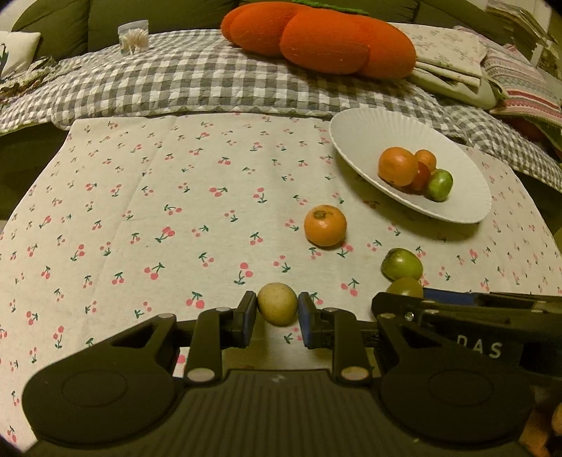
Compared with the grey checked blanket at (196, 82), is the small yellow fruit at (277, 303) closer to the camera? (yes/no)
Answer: yes
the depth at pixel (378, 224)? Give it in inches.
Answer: About 9.3in from the camera.
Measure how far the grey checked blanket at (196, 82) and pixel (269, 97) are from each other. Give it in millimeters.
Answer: About 109mm.
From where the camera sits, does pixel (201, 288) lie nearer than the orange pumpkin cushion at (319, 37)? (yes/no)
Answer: yes
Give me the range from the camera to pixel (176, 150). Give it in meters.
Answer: About 0.282m from the camera.
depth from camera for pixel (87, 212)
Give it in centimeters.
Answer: 21.3cm.
